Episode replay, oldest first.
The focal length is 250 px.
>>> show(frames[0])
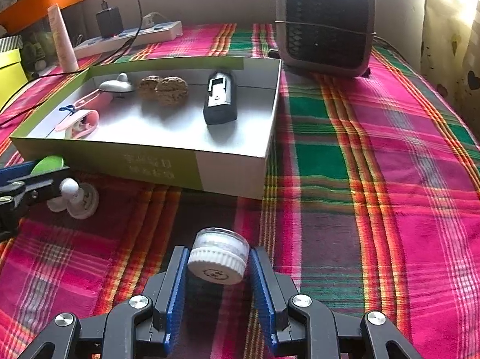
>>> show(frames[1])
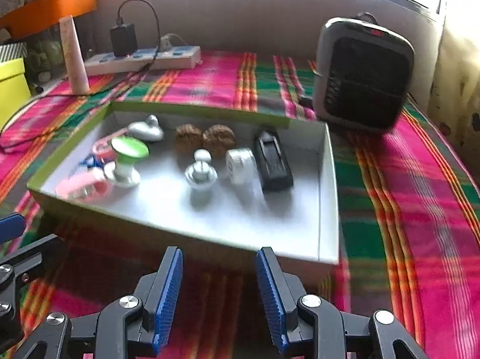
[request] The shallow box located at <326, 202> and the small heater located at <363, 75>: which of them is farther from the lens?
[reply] the small heater
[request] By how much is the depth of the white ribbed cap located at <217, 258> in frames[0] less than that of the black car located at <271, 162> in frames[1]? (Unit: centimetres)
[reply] 9.7 cm
